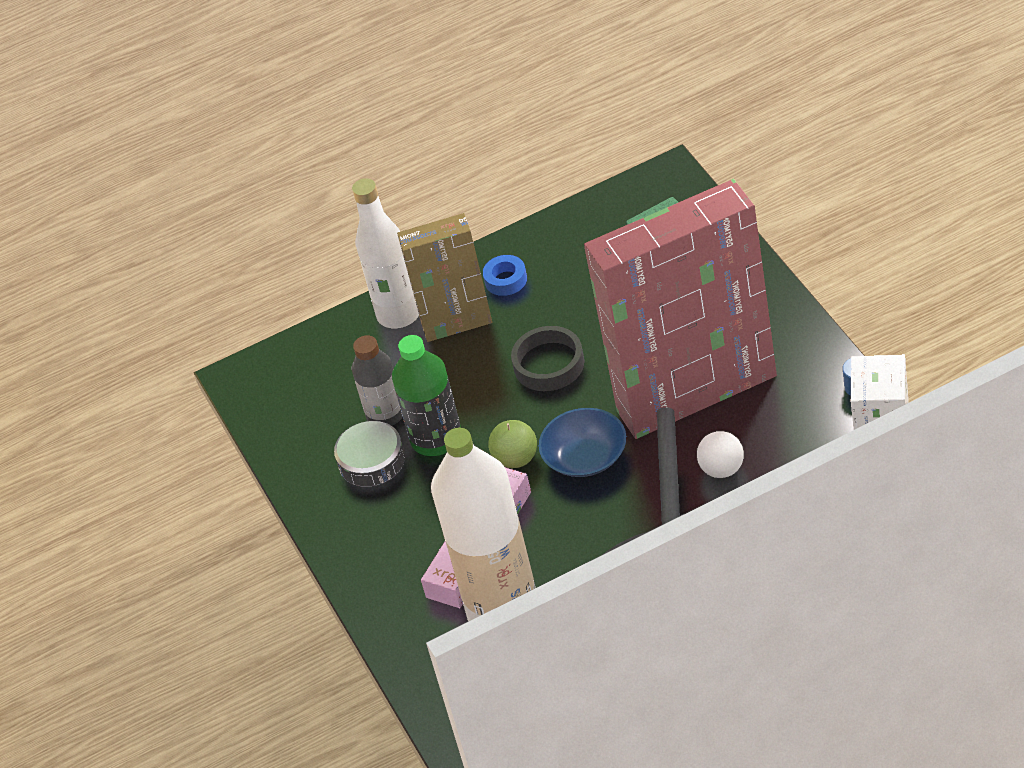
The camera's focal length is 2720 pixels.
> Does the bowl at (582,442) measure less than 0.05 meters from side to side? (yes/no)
no
